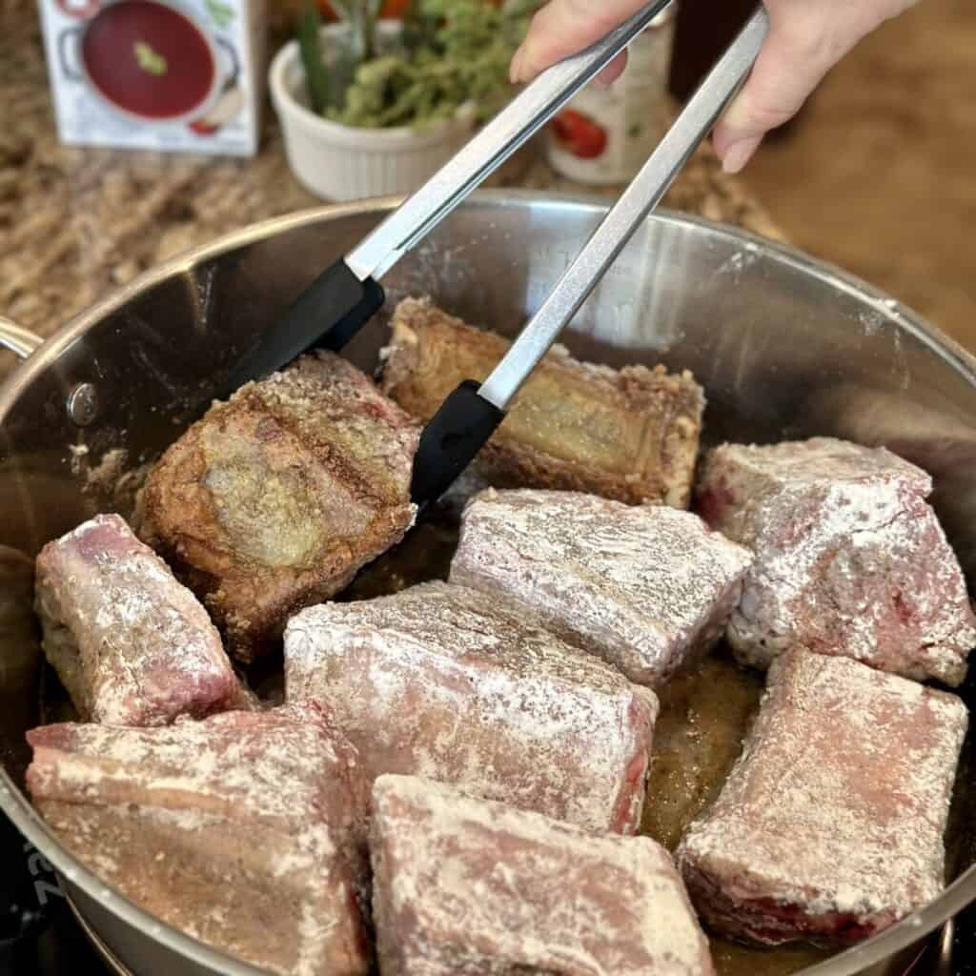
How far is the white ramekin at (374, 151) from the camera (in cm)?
46.0
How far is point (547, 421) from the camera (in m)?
0.359
